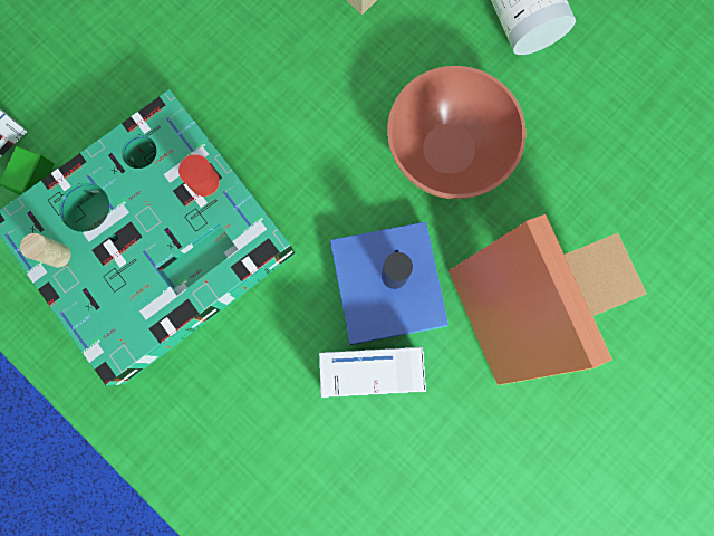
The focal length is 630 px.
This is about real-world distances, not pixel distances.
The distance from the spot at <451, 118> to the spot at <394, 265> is 8.0 in.
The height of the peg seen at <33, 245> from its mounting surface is 1.9 in.
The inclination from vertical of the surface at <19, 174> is 90°.
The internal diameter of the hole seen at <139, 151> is 1.4 in.
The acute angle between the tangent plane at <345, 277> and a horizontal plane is 0°.
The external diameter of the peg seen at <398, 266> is 1.0 in.
